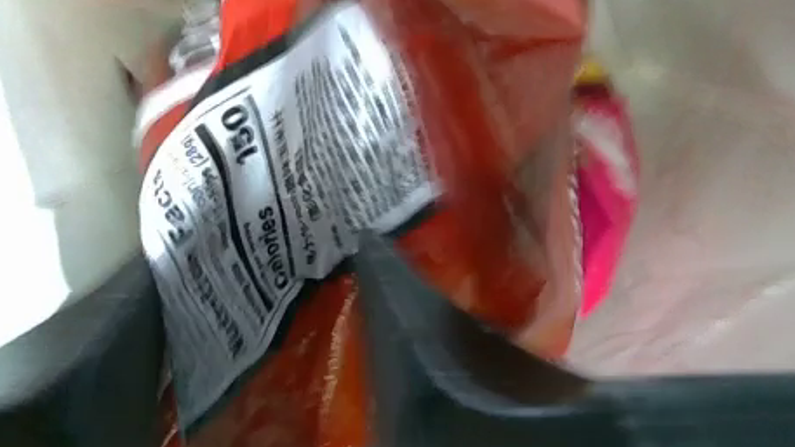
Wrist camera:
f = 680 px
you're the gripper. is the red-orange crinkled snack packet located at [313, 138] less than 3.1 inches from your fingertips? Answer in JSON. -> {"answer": true}
